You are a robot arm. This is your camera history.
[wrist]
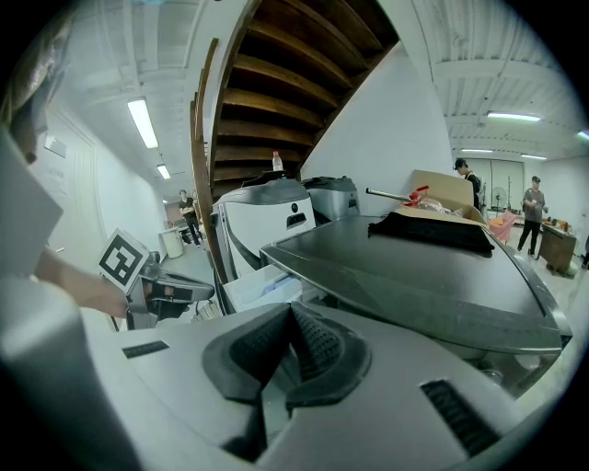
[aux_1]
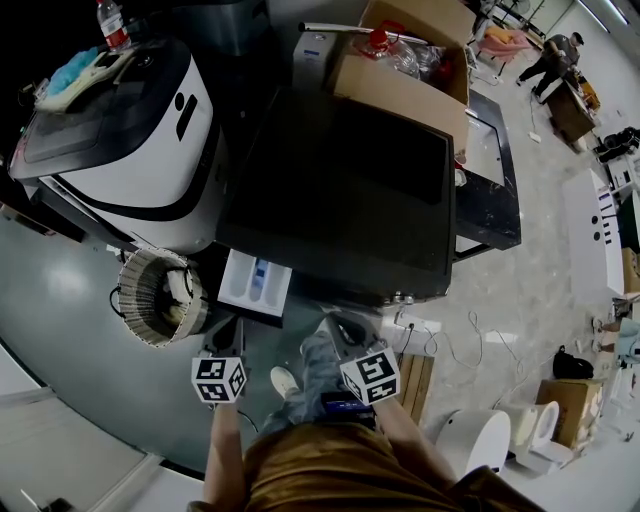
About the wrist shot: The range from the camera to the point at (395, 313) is 11.9 cm.
